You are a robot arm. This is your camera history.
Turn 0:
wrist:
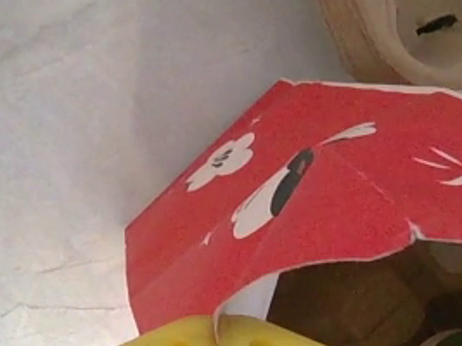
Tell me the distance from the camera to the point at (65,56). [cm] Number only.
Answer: 34.0
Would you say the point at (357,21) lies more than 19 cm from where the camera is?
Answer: Yep.
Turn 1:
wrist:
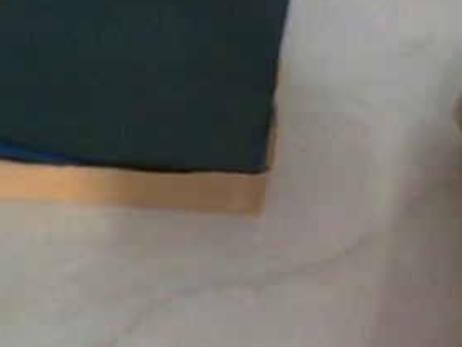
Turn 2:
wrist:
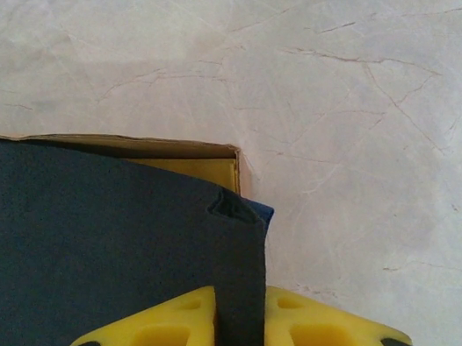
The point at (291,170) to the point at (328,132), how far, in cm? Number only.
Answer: 2.3
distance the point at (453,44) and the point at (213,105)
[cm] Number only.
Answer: 10.8
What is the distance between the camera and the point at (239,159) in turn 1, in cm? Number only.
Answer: 41.6
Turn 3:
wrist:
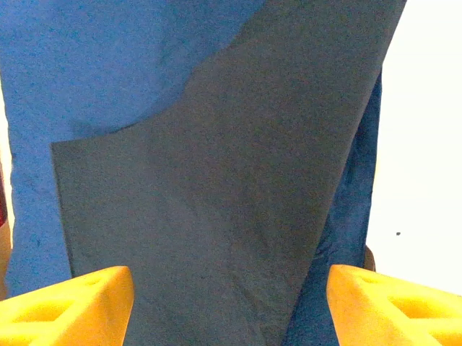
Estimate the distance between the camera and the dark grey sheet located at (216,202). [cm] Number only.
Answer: 13.8
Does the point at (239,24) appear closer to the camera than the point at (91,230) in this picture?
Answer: Yep.
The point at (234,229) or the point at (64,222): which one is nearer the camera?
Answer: point at (234,229)
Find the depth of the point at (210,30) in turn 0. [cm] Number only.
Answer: 35.5
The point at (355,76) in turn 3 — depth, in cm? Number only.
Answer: 11.4
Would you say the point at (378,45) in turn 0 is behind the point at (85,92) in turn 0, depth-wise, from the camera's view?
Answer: Nope.
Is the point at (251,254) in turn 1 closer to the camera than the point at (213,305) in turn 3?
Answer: Nope.
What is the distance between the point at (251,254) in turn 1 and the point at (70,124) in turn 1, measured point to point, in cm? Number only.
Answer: 14.3
